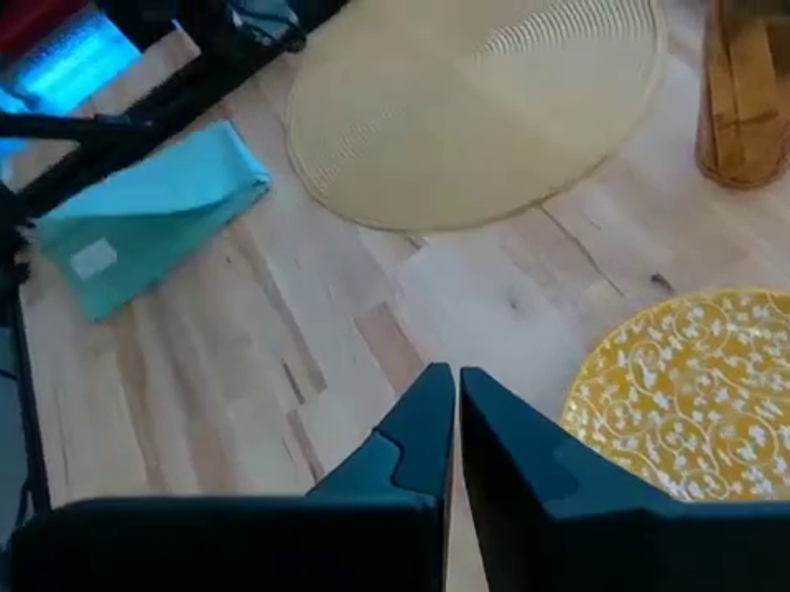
**Sanity check: how long is the cloth at [119, 235] really in cm? A rough figure will do. Tell me briefly.**
I make the cloth at [119, 235] about 24 centimeters.

**If you measured from the camera, would the plate at [752, 395] or the cloth at [119, 235] be closer? Tell me briefly.**
It's the plate.

**The cloth at [119, 235] from the plate at [752, 395], distance in cm? A rough figure will do. Tell me briefly.**
59 centimeters or so.

